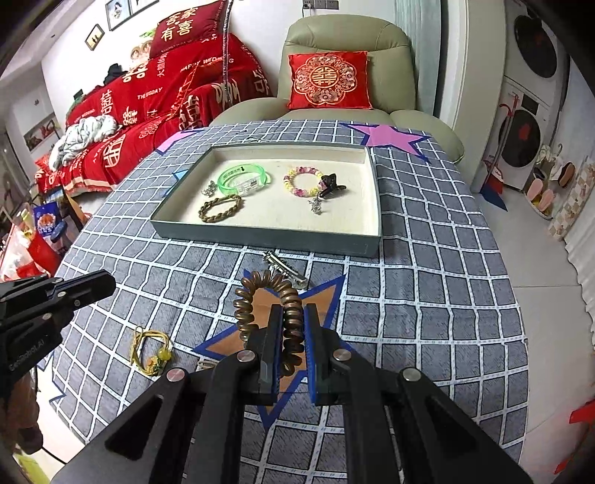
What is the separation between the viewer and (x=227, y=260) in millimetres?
258

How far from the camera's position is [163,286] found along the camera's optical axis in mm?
241

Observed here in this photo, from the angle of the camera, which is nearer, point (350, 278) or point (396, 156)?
point (350, 278)

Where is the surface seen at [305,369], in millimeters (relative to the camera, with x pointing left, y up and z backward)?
(-12, -97, -177)

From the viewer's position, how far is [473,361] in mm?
153

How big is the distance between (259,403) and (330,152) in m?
0.38

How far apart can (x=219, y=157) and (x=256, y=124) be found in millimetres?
211

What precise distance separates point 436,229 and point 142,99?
2.17m

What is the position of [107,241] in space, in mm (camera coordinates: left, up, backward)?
(317, 22, -301)

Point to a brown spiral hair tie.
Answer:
(257, 294)

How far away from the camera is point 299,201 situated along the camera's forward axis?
30.7cm

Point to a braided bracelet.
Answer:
(219, 209)

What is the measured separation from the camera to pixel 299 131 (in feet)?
1.56

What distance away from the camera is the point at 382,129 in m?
0.47

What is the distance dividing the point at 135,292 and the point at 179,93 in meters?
1.24

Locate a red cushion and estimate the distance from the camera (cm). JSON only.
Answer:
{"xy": [329, 82], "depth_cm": 84.8}

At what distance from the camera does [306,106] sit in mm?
923

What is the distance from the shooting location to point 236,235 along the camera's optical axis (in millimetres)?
254

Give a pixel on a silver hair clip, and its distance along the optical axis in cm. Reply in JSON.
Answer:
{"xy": [285, 266], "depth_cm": 24.0}

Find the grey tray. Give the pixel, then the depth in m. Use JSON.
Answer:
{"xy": [268, 235], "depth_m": 0.243}

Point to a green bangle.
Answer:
(244,179)
